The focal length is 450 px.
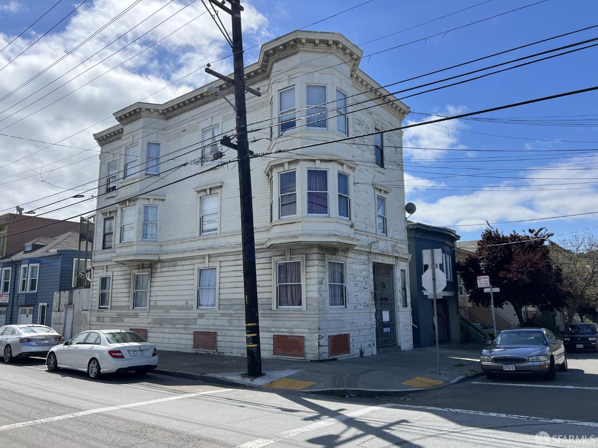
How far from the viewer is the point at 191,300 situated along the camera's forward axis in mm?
20016

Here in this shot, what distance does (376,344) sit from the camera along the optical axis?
18.7 metres

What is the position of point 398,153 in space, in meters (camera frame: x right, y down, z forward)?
(4.95, -3.49, 22.30)

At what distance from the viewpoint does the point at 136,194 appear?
73.6 ft

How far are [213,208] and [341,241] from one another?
689 centimetres

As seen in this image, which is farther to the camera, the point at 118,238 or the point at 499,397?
the point at 118,238

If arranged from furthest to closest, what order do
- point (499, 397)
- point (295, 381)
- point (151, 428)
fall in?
point (295, 381) → point (499, 397) → point (151, 428)

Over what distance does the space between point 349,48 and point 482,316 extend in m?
27.1

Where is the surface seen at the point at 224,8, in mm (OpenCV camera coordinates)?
(-2202, -6342, 13266)

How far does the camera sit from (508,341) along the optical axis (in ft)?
43.6

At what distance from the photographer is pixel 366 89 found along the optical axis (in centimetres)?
2005

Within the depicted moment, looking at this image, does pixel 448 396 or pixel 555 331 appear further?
pixel 555 331

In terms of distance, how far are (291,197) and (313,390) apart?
764 centimetres

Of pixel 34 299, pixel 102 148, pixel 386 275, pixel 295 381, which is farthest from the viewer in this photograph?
pixel 34 299

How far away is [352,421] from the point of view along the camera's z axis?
768 cm

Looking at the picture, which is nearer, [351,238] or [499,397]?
[499,397]

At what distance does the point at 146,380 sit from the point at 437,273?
29.0 ft

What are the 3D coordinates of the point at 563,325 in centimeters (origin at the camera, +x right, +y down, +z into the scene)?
(2329, 890, 3959)

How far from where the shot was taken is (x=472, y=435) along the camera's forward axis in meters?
6.69

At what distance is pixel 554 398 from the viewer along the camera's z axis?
31.1ft

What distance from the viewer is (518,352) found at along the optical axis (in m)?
12.1

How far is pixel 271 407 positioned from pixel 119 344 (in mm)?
6305

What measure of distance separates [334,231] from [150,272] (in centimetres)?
1073
